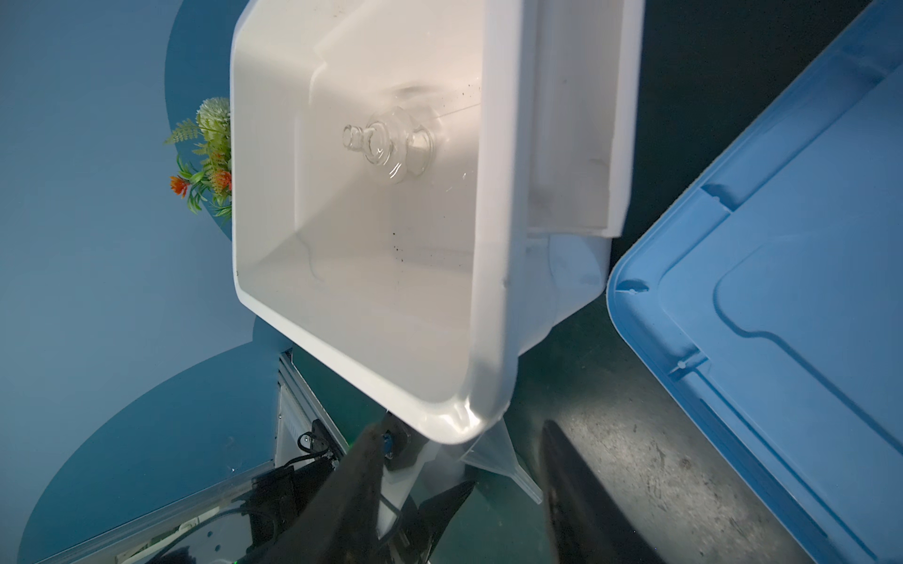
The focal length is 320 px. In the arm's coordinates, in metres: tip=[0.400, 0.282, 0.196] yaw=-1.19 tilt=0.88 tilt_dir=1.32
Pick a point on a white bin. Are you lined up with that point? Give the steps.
White bin: at (336, 267)
Spot straight below the gripper: (478, 424)
Error right in the picture ≈ -0.280 m
Error up in the picture ≈ 0.045 m
Picture right, in the arm's axes = (cos(yaw), sin(yaw)) = (cos(-1.19), sin(-1.19)) = (0.372, -0.928)
Picture up, in the arm's axes = (-sin(yaw), cos(yaw)) = (0.928, 0.372)
Move = error right * picture right + error up * picture up = -0.280 * (0.372, -0.928) + 0.045 * (0.928, 0.372) = (-0.062, 0.277) m
New position = tip + move = (0.400, 0.282) + (-0.062, 0.277) = (0.338, 0.559) m
Distance to move = sqrt((-0.062)^2 + 0.277^2) = 0.284 m
Lined up (within 0.02 m)? 0.284 >= 0.02, so no
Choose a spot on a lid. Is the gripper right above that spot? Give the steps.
Lid: at (757, 304)
Spot straight below the gripper: (478, 424)
Error right in the picture ≈ 0.066 m
Error up in the picture ≈ 0.027 m
Picture right, in the arm's axes = (cos(yaw), sin(yaw)) = (cos(-1.19), sin(-1.19)) = (0.372, -0.928)
Picture up, in the arm's axes = (-sin(yaw), cos(yaw)) = (0.928, 0.372)
Move = error right * picture right + error up * picture up = 0.066 * (0.372, -0.928) + 0.027 * (0.928, 0.372) = (0.050, -0.051) m
New position = tip + move = (0.400, 0.282) + (0.050, -0.051) = (0.450, 0.231) m
Distance to move = sqrt(0.050^2 + (-0.051)^2) = 0.071 m
Lined up (within 0.02 m)? 0.071 >= 0.02, so no
